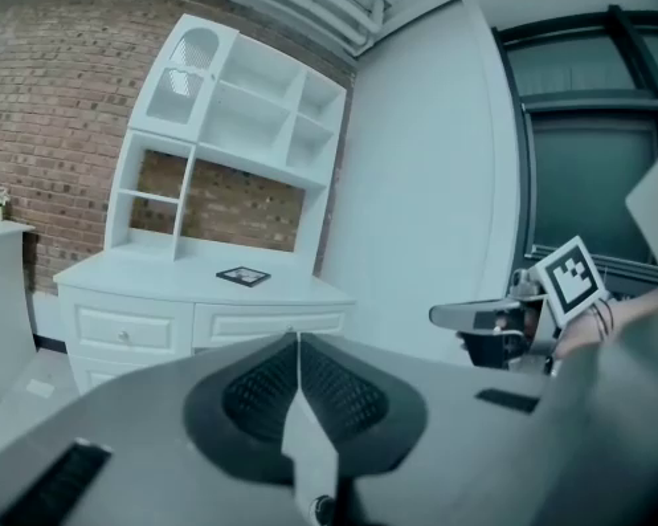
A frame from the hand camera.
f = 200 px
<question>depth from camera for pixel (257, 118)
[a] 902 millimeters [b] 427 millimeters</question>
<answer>[a] 902 millimeters</answer>
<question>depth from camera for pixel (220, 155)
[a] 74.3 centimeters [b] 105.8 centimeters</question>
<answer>[a] 74.3 centimeters</answer>
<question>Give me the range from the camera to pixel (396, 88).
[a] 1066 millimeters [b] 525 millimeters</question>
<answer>[a] 1066 millimeters</answer>
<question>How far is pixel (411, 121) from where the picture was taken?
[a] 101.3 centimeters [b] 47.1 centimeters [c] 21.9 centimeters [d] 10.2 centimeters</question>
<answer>[a] 101.3 centimeters</answer>
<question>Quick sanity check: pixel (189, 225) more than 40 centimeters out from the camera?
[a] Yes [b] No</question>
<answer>[a] Yes</answer>
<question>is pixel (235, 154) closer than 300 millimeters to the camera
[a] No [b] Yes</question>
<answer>[a] No</answer>
